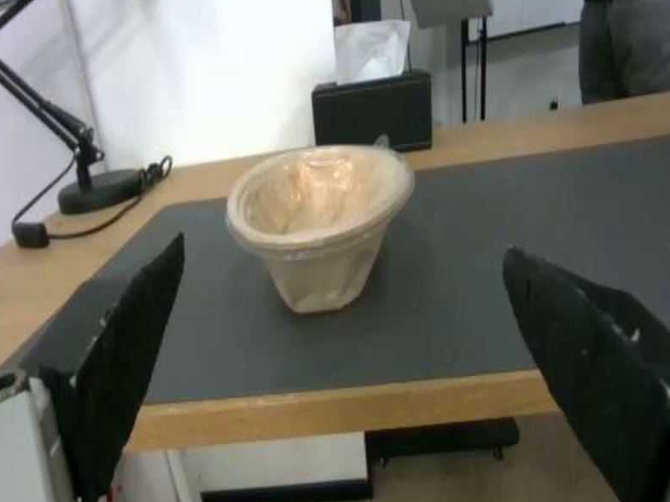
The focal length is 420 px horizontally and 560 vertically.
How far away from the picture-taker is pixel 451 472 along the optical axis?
4.268 feet

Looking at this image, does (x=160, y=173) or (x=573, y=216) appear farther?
(x=160, y=173)

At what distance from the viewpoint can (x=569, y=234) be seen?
39.9cm

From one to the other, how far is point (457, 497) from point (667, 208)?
99.2cm

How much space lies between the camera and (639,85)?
1.067 m

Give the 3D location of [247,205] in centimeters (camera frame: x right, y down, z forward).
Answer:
(-7.3, -2.8, 34.7)

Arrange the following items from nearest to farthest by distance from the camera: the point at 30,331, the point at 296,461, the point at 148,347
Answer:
the point at 148,347 < the point at 30,331 < the point at 296,461

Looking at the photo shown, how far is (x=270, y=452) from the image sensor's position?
1.230m

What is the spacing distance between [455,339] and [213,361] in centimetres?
17.1

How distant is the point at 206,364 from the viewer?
0.298 m

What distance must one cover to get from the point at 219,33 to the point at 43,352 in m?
0.822

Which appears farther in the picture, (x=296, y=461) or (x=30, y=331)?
(x=296, y=461)

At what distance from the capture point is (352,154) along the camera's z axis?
42.5 cm

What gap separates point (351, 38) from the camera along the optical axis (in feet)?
2.331

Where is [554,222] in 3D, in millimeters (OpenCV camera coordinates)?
(215, -21, 422)

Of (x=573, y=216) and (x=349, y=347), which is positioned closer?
(x=349, y=347)

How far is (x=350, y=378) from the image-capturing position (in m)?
0.270

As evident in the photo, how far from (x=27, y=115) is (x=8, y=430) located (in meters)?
1.003

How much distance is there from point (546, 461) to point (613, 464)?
1.414 meters

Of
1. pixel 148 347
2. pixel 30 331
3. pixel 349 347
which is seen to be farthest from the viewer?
pixel 30 331

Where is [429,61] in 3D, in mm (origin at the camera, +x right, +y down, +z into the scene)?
(648, -977, 2934)

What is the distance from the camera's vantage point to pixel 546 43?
2860 mm

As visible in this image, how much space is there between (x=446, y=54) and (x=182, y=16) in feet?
8.039
